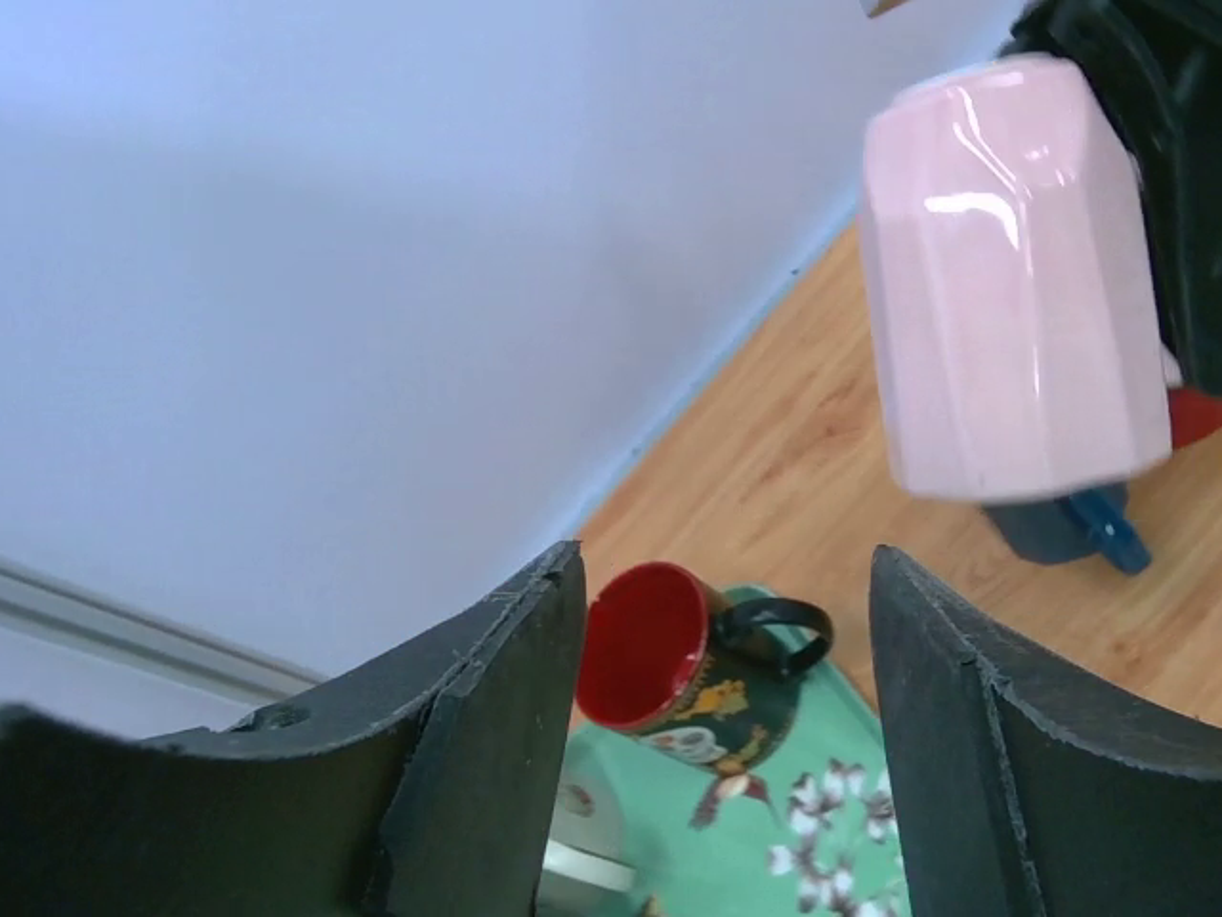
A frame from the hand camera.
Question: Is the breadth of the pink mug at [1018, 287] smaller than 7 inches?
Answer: yes

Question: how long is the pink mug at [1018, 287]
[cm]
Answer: 11.4 centimeters

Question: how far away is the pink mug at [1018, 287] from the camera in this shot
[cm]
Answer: 21.3 centimeters

